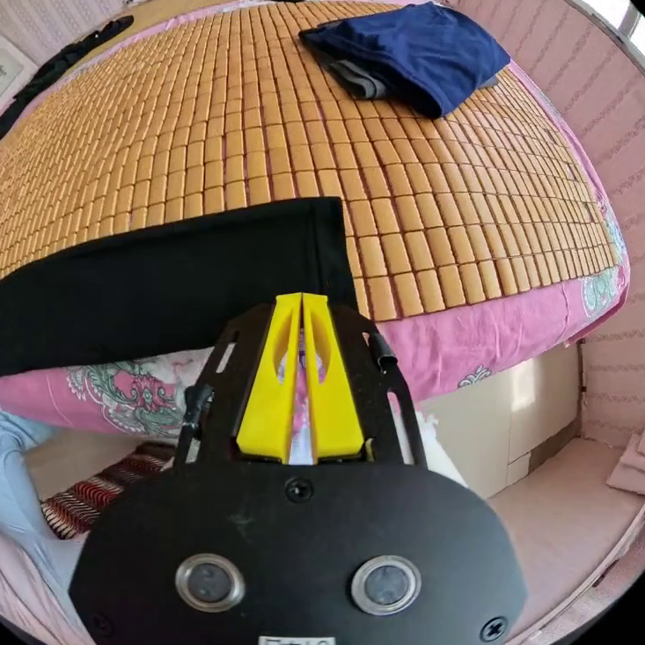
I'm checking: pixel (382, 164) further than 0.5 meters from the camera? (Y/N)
N
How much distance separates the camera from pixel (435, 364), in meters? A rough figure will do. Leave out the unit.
0.19
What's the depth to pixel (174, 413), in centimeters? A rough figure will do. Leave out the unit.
18
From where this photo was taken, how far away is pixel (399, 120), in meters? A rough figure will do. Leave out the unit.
0.20
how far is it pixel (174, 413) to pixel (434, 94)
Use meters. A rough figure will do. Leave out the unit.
0.41
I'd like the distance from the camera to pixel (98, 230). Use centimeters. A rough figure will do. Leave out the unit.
18
